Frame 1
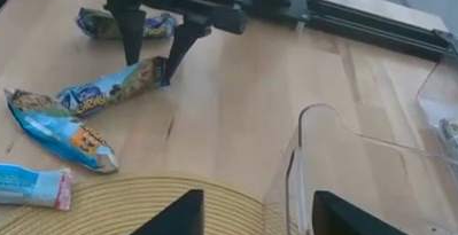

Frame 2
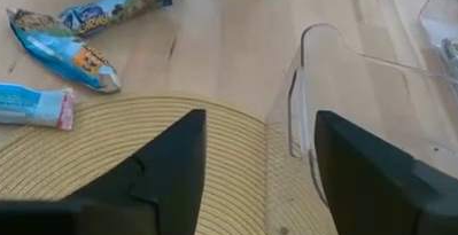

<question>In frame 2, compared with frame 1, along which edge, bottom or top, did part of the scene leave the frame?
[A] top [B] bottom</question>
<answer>[A]</answer>
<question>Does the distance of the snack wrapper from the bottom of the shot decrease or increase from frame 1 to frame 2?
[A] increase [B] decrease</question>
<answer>[A]</answer>
